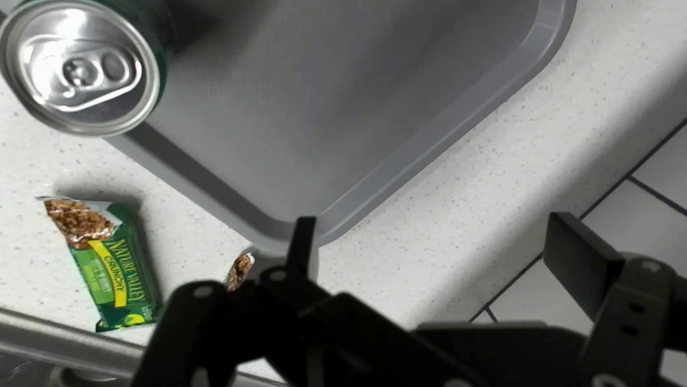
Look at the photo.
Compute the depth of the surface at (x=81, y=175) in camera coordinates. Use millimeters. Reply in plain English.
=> From where the picture was taken, the surface at (x=81, y=175) is about 295mm away.
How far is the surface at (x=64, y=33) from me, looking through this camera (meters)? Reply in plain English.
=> Seen from the camera, the surface at (x=64, y=33) lies at a depth of 0.158m.
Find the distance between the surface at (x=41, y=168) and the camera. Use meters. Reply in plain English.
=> The surface at (x=41, y=168) appears at a camera distance of 0.286m.
